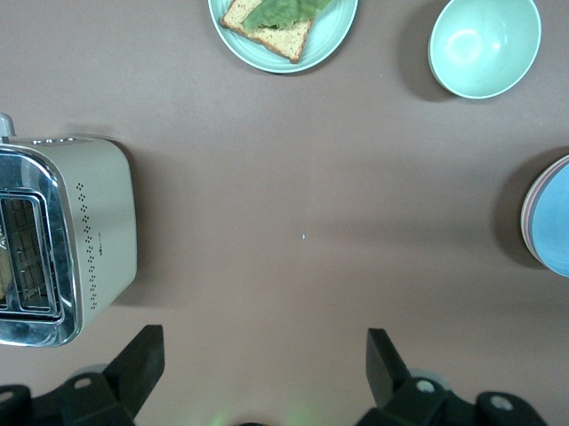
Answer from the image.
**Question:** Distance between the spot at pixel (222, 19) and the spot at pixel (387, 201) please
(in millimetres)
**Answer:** Roughly 350 mm.

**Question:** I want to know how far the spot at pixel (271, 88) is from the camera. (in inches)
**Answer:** Estimated at 19.7 in.

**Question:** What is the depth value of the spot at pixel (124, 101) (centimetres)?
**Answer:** About 51.2 cm.

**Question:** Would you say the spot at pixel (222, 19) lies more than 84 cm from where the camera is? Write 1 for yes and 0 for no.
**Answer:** 0

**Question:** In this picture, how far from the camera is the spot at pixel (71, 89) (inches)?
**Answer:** Approximately 20.1 in.

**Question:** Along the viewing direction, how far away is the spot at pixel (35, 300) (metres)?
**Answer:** 0.425 m.

